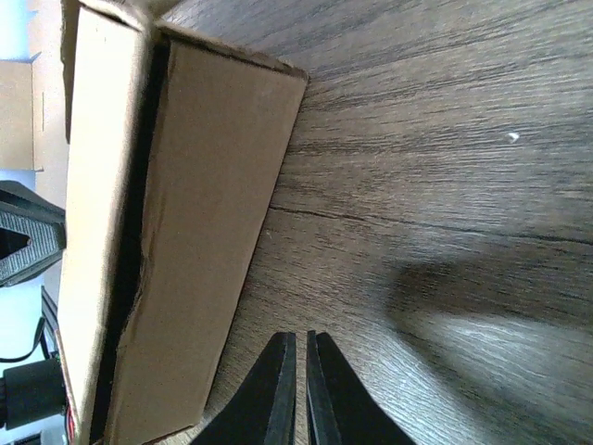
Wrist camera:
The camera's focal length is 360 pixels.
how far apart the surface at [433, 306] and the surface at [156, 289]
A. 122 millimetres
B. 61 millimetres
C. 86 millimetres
C. 86 millimetres
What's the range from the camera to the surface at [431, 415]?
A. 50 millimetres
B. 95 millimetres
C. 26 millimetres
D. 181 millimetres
B. 95 millimetres
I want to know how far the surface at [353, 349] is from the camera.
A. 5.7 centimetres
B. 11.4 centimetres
B. 11.4 centimetres
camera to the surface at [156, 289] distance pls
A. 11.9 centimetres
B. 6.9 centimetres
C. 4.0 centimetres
A. 11.9 centimetres
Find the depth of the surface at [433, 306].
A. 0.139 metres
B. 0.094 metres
B. 0.094 metres
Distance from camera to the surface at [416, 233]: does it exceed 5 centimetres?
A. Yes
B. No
A. Yes
